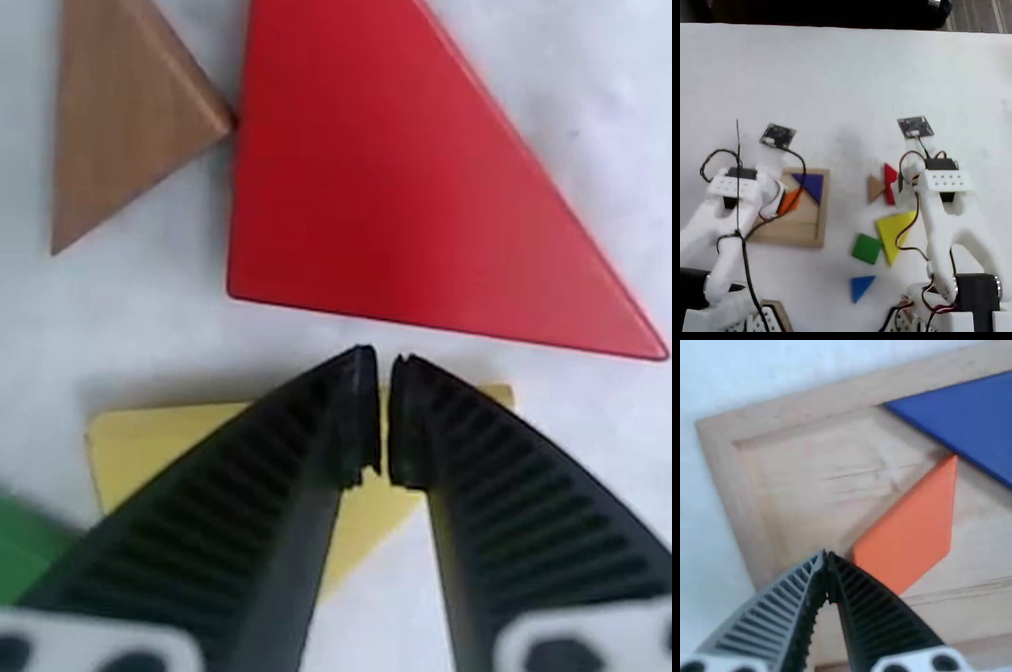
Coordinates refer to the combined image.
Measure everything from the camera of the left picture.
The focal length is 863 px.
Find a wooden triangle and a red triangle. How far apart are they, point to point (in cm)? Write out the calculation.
Wooden triangle: pixel (119, 98), depth ≈ 11.6 cm
Red triangle: pixel (381, 173), depth ≈ 11.9 cm
Gap across the image ≈ 3.6 cm
Depth gap = 11.9 - 11.6 = 0.3 cm
Total distance = √(gap across the image² + depth gap²) = √(3.6² + 0.3²) = 3.6 cm
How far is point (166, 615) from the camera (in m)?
0.081
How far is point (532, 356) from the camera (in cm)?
13.4
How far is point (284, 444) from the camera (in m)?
0.106
